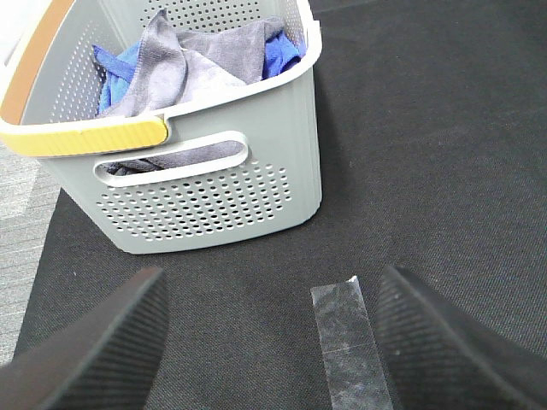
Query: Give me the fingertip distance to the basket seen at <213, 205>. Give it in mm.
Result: Around 272 mm, I'd say.
